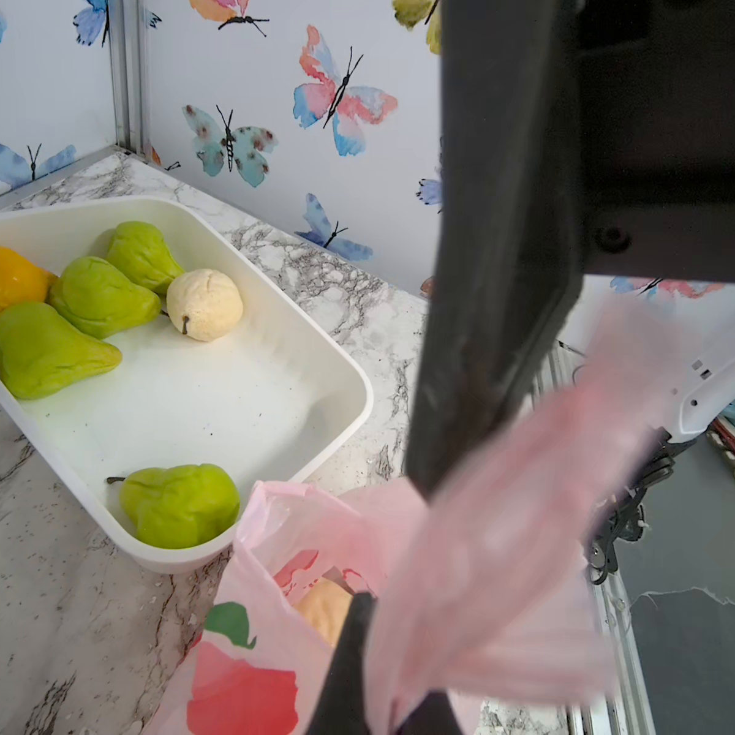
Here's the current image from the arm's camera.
<question>teleop here, will the cream pear fit between the pads at 2 in open? (Y/N)</question>
<answer>N</answer>
<question>Give the depth of the white tray relative to the camera. A rough figure will do.</question>
<answer>approximately 18 in</answer>
<question>Tell me how far into the scene the cream pear sits, measured from the camera. A rough figure will do.</question>
<answer>approximately 16 in</answer>
